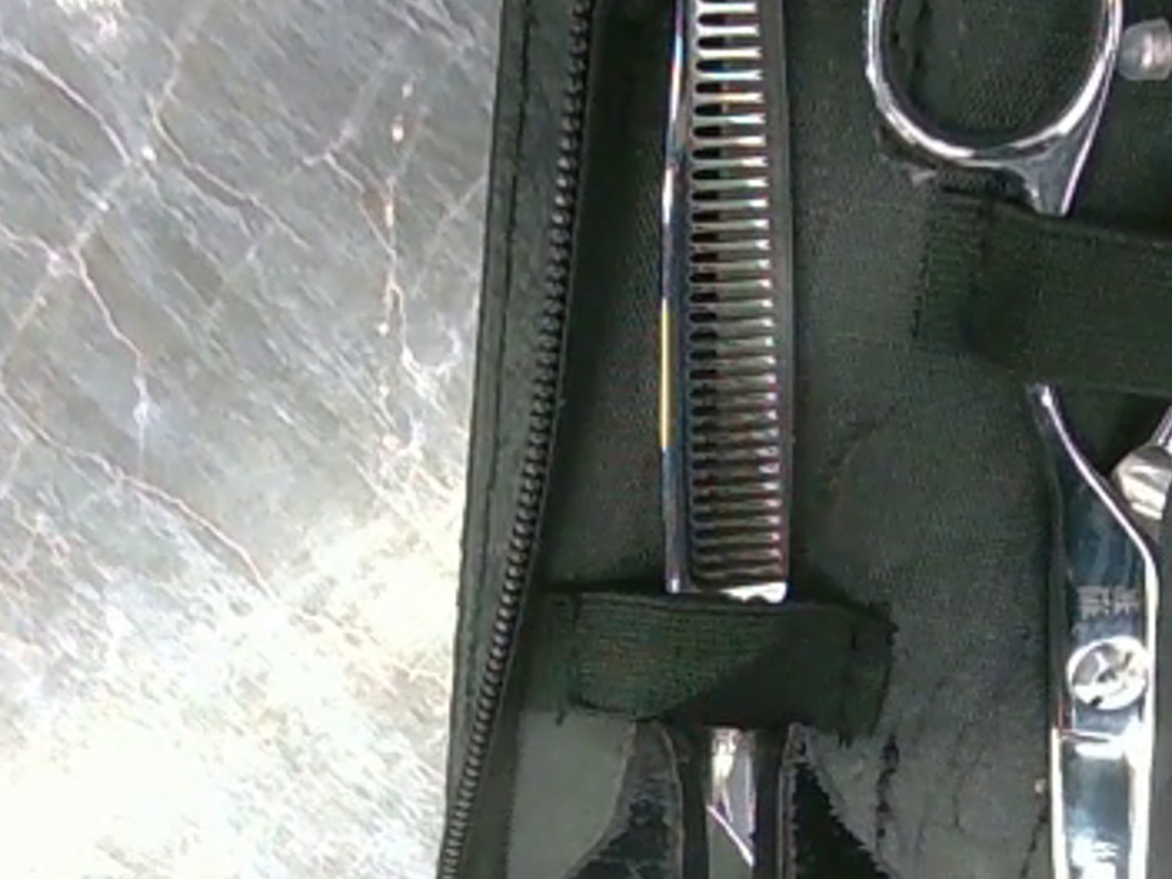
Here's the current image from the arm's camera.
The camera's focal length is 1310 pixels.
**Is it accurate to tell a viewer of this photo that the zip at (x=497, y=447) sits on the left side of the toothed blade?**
yes

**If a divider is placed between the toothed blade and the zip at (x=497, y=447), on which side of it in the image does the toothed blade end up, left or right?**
right

